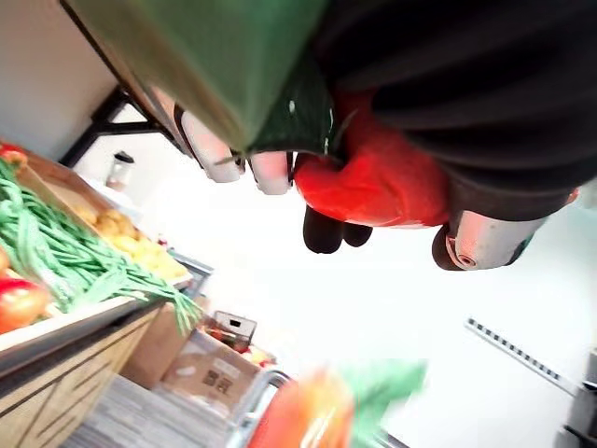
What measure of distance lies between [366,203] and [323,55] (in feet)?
0.149

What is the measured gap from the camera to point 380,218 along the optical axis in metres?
0.095

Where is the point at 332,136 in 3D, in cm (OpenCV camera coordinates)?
(0.8, -2.9, 8.5)

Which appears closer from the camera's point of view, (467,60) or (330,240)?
(467,60)

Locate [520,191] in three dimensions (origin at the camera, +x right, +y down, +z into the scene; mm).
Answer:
(45, -9, 60)

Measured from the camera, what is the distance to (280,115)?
6.9cm

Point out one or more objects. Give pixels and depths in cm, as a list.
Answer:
- carrot [373,182]: 8.9 cm

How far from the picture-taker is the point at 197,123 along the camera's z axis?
84 millimetres

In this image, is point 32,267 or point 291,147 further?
point 32,267

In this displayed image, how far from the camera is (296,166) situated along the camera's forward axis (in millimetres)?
109

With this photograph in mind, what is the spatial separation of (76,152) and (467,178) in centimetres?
137.9

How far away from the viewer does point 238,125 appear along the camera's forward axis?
66mm

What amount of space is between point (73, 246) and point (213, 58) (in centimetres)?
61.6

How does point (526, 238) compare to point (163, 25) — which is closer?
point (163, 25)

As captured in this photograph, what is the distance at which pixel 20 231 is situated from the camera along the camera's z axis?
1.385 feet

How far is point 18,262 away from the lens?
0.398 metres

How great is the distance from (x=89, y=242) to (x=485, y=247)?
27.09 inches

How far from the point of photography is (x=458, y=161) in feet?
0.203
